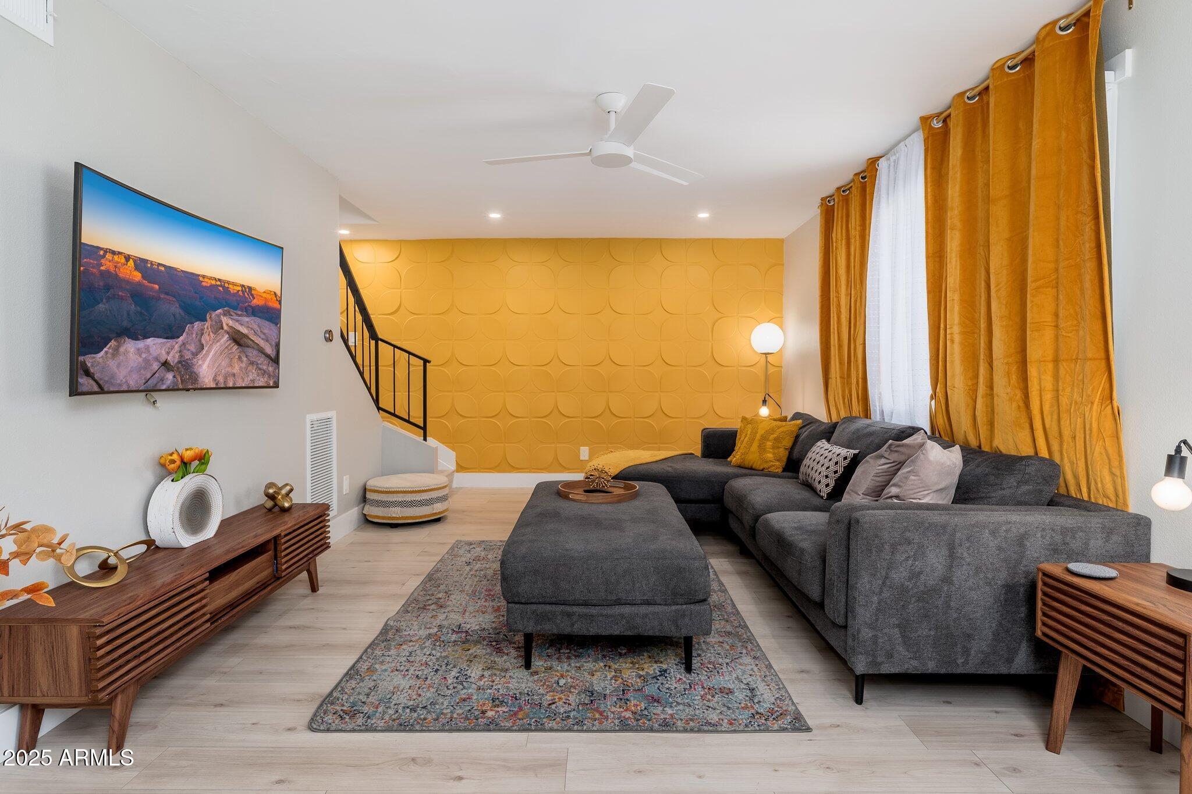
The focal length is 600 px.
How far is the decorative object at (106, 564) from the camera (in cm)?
207.9
